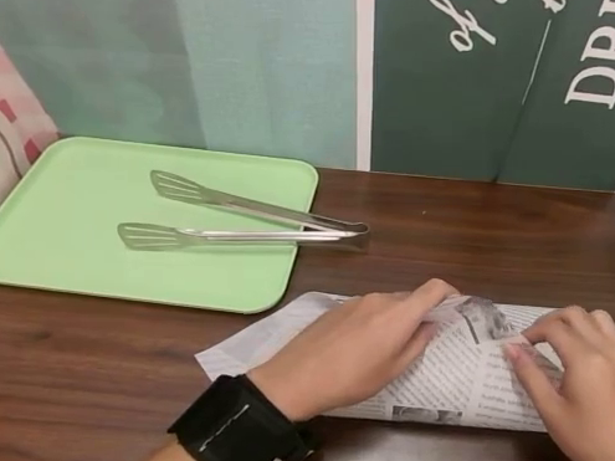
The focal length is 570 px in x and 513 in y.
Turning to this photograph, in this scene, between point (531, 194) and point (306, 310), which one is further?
point (531, 194)

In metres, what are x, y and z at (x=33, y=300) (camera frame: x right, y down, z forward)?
(-0.252, 0.073, 0.573)

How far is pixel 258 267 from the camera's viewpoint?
56.5cm

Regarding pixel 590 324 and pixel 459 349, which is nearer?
pixel 590 324

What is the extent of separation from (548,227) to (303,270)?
0.275m

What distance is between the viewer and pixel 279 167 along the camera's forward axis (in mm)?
645

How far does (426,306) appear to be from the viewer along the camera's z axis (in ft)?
1.272

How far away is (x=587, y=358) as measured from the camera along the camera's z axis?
351 millimetres

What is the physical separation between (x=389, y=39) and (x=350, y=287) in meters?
0.258

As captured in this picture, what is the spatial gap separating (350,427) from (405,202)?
0.288 meters

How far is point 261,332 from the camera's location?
527mm

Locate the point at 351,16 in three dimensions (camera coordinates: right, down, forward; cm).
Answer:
(4.0, -21.0, 52.1)

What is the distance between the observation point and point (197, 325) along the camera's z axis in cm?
54.0

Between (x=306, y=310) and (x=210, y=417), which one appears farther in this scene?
(x=306, y=310)

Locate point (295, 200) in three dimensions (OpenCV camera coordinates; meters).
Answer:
(-0.012, -0.035, 0.613)

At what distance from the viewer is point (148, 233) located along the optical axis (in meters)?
0.575

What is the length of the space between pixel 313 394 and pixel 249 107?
374mm

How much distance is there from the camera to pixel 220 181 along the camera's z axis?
0.627 meters

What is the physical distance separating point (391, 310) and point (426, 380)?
0.278 feet

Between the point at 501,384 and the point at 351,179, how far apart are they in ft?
1.082

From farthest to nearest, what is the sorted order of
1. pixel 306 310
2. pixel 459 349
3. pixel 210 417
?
pixel 306 310
pixel 459 349
pixel 210 417

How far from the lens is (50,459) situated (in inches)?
18.26

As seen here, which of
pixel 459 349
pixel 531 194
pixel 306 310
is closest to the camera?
pixel 459 349
